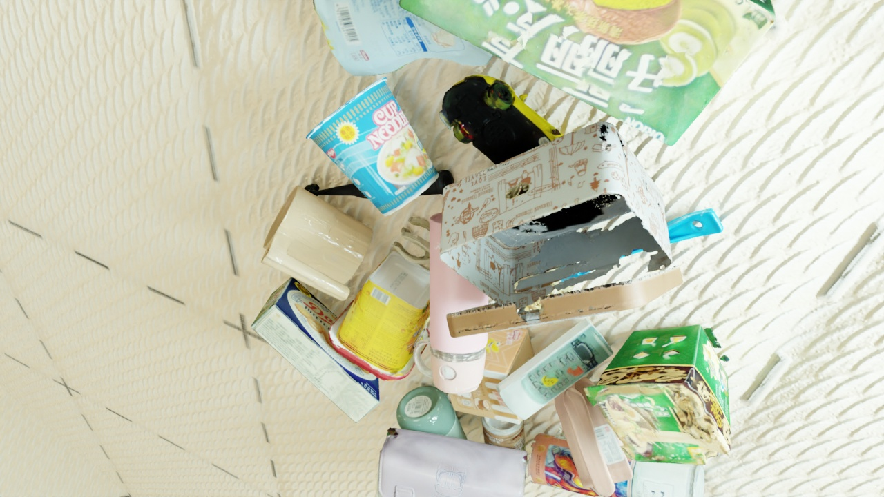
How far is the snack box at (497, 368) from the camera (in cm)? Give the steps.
Opposite edges: (501, 330), (484, 417)
Real size across the view ≈ 11.2 cm
Size in pixels = √((501 − 484)² + (417 − 330)²) = 89 px
Focal length ≈ 630 px
Depth = focal length × real size / size in pixels = 630 × 11.2 / 89 = 79.3 cm
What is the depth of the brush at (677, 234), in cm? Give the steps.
Opposite edges: (520, 309), (722, 230)
Real size across the view ≈ 22.1 cm
Size in pixels = √((722 − 520)² + (309 − 230)²) = 217 px
Depth = focal length × real size / size in pixels = 630 × 22.1 / 217 = 64.2 cm
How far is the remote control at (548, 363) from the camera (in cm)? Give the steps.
Opposite edges: (506, 406), (602, 335)
Real size across the view ≈ 13.6 cm
Size in pixels = √((602 − 506)² + (406 − 335)²) = 119 px
Depth = focal length × real size / size in pixels = 630 × 13.6 / 119 = 72.0 cm
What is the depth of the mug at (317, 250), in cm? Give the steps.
Opposite edges: (273, 221), (360, 266)
Real size across the view ≈ 11.4 cm
Size in pixels = √((360 − 273)² + (266 − 221)²) = 98 px
Depth = focal length × real size / size in pixels = 630 × 11.4 / 98 = 73.3 cm
